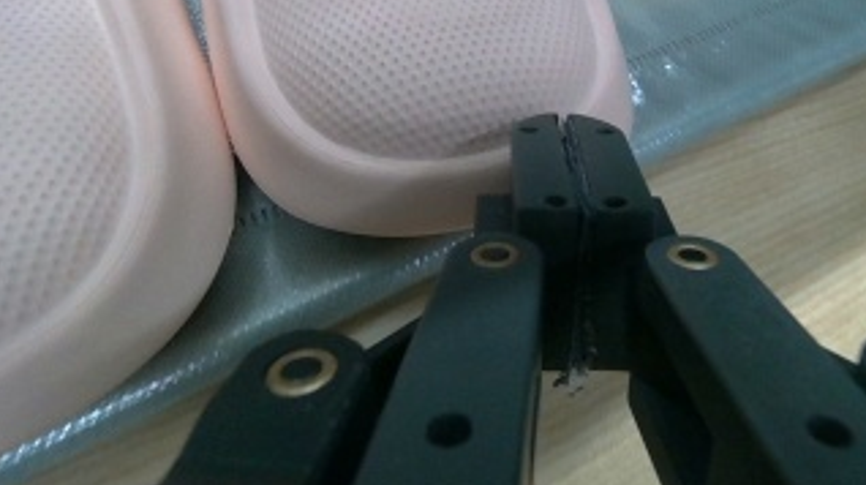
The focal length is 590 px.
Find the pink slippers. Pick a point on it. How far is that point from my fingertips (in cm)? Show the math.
Where the fingertips would meet: at (548, 149), depth ≈ 10.8 cm
Pink slippers: at (396, 23), depth ≈ 12.1 cm
Ahead = object depth − fingertip depth = 12.1 − 10.8 = 1.3 cm
Right of the fingertips ≈ -3.1 cm
Down from the fingertips ≈ -2.6 cm
Distance = √(ahead² + right² + down²) = √(1.3² + (-3.1)² + (-2.6)²) = 4.2 cm
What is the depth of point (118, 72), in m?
0.105
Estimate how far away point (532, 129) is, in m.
0.102
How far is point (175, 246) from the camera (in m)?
0.097
